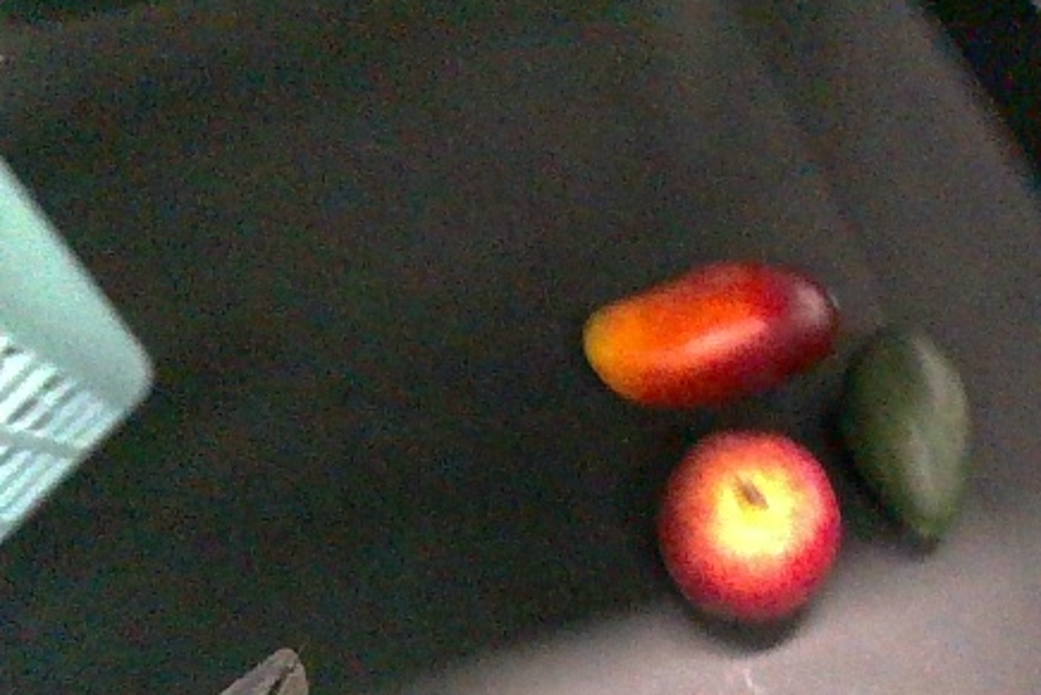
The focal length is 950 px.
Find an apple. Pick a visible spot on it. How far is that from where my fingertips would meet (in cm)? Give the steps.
Where the fingertips would meet: pixel (693, 693), depth ≈ 10.0 cm
Apple: pixel (748, 521), depth ≈ 38.4 cm
Ahead = object depth - fingertip depth = 38.4 - 10.0 = 28.4 cm
Right of the fingertips ≈ 4.4 cm
Down from the fingertips ≈ -0.6 cm
Distance = sqrt(ahead^2 + right^2 + down^2) = sqrt(28.4^2 + 4.4^2 + (-0.6)^2) = 28.7 cm
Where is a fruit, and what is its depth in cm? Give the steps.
Location: (727, 330)
Opposite edges: (597, 373), (828, 296)
Size in pixels = sqrt((828 - 597)^2 + (373 - 296)^2) = 243 px
Real size ≈ 11.9 cm
Distance = focal length * real size / size in pixels = 950 * 11.9 / 243 = 46.5 cm
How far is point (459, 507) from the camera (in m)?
0.464
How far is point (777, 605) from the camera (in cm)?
39.6
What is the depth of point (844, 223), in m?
0.538
